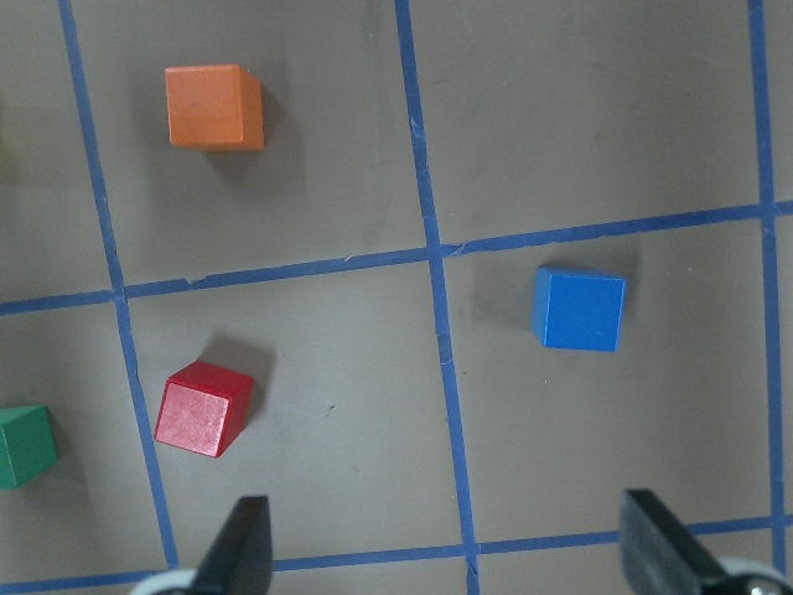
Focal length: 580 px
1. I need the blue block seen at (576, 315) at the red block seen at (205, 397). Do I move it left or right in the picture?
Left.
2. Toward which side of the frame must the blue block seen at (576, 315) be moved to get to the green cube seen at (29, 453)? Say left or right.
Left.
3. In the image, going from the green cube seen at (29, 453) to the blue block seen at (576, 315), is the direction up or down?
Up.
